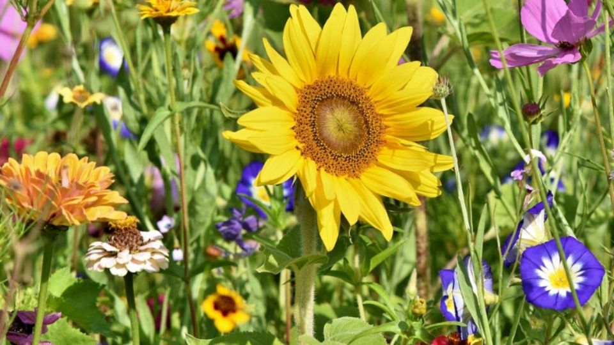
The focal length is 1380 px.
The sunflower @ (344,119) is how far from the camera? Tell me briefly.
Answer:
Maybe 72.0 centimetres.
So how far away from us is the purple-blue flower @ (456,297) in this picture? Answer in a sentence.
Answer:
I'd estimate 76.2 centimetres.
In the actual world, the purple-blue flower @ (456,297) is how far from the sunflower center disc @ (338,126)? Answer in a sentence.
Answer:
That's roughly 12.2 centimetres.
Tell me the distance from the viewpoint to the sunflower center disc @ (338,126). Tell me briefly.
Answer:
Depth: 71.8 centimetres.
What's the camera depth reading for the white zinnia flower @ (128,250)? Answer in a sentence.
Answer:
That's 70.7 centimetres.
I'd like the distance from the camera to the blue morning glory flower @ (554,276). Answer in a sentence.
Answer:
That's 71.4 centimetres.
